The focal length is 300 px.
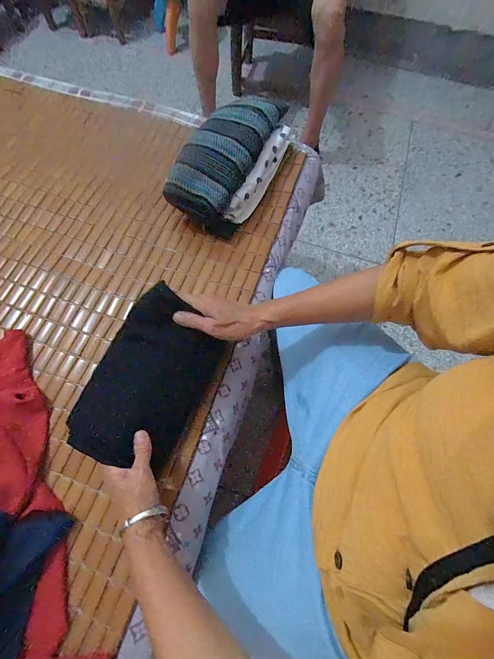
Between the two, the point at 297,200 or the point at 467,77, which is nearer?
the point at 297,200

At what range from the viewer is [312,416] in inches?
16.46

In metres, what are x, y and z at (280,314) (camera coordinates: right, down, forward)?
(0.044, -0.020, 0.394)

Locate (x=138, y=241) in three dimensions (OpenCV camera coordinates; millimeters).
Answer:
(-213, -173, 595)

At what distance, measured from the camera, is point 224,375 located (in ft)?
1.635

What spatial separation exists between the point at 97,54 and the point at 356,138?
1559 millimetres

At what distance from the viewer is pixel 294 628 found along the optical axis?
0.334 m

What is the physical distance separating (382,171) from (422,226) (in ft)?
1.032

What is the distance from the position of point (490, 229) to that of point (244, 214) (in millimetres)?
1199

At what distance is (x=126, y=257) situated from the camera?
58.2 cm

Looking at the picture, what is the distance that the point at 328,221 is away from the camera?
1.195 meters

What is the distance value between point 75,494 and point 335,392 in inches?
15.43

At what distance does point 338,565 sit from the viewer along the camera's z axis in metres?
0.265

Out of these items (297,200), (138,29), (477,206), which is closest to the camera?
(297,200)

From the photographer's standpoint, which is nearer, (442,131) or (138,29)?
(442,131)

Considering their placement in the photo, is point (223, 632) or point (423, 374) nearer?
point (223, 632)

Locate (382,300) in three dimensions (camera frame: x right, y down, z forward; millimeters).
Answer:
(161, -35, 360)

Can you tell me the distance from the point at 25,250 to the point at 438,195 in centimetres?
147.9

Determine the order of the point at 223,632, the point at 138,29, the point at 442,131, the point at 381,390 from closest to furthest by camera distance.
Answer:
the point at 223,632, the point at 381,390, the point at 442,131, the point at 138,29

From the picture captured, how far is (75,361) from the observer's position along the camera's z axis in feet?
1.677

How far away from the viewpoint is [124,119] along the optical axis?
29.13 inches

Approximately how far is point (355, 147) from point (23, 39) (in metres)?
1.920

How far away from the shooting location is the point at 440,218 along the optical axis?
122.1 cm
